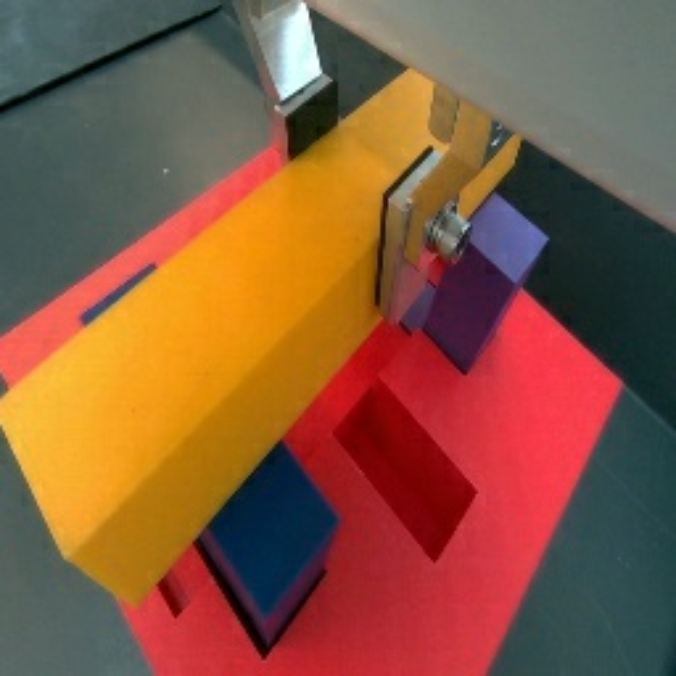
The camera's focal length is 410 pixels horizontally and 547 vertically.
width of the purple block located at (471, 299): 0.03 metres
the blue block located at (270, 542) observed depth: 0.12 metres
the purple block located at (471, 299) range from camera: 0.19 metres
